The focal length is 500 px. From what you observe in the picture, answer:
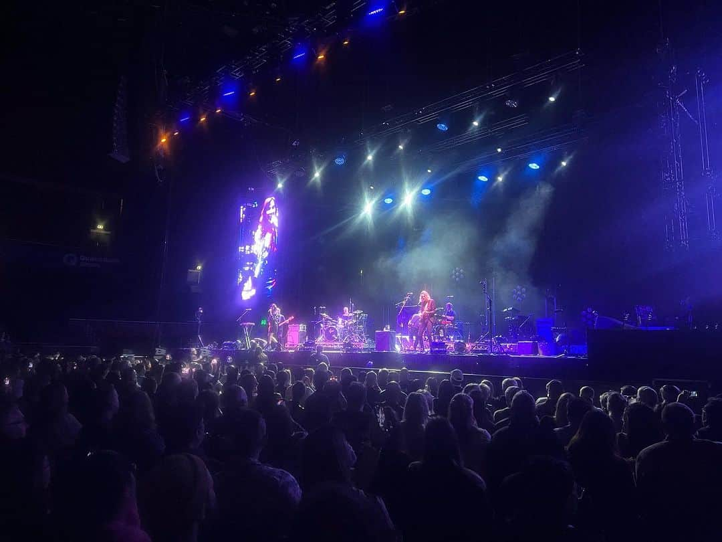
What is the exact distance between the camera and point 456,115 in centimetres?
1532

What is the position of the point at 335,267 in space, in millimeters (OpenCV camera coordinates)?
(-1219, -143, 23891)

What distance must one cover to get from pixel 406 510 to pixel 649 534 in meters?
1.61

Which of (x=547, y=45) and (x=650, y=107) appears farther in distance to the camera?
(x=650, y=107)

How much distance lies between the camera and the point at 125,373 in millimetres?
6789

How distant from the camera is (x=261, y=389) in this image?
502cm

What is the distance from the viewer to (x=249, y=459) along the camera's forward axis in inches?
110

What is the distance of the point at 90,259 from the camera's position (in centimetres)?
1950

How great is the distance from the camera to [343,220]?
23.7 m

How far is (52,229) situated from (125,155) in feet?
22.2

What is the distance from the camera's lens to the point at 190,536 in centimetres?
222

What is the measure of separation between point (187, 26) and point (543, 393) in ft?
40.3

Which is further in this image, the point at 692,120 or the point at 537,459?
the point at 692,120

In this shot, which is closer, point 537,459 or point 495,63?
point 537,459

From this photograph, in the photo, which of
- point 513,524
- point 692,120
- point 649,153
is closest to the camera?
point 513,524

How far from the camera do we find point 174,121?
17781mm

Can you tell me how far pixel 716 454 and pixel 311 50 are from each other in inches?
484

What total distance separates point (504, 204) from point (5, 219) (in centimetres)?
1872

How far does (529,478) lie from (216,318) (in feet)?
68.0

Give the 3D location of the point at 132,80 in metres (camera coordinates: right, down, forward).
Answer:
(-6.83, -5.68, 15.05)

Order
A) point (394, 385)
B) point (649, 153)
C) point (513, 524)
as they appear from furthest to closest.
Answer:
point (649, 153)
point (394, 385)
point (513, 524)

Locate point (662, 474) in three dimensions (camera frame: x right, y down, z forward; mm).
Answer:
(1879, 1267, 3139)

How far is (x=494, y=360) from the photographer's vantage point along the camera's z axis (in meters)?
12.1
